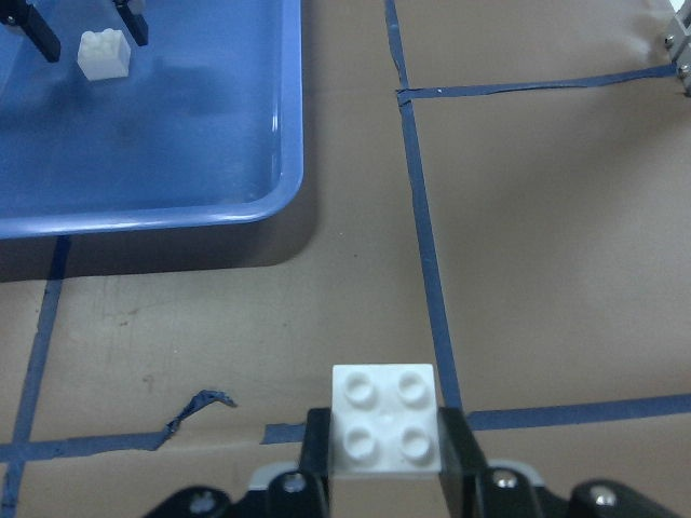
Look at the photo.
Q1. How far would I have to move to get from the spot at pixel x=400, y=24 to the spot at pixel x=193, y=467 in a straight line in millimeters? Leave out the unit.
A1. 367

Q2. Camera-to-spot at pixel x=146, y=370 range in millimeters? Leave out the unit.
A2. 289

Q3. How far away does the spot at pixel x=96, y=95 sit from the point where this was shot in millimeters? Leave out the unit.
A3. 392

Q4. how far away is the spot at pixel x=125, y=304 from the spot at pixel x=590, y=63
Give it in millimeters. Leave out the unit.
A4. 384

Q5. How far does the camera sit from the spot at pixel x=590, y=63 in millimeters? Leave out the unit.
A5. 392

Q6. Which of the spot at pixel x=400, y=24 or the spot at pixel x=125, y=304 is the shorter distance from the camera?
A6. spot at pixel x=125, y=304

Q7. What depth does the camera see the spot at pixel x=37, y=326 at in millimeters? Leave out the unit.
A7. 304

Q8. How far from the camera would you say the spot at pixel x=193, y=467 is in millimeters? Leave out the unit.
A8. 264

